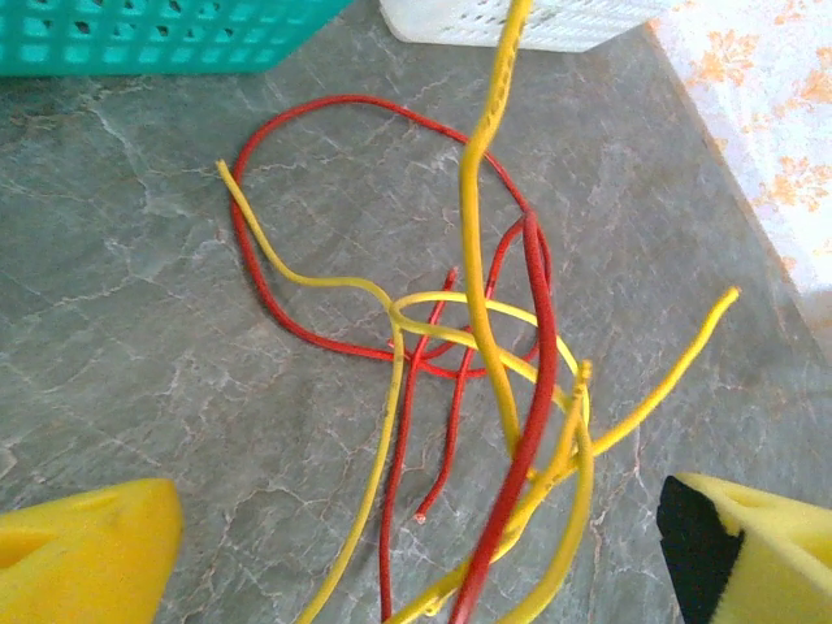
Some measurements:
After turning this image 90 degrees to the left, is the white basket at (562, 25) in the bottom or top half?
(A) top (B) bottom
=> (A)
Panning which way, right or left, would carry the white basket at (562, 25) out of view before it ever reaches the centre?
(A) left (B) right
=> (A)
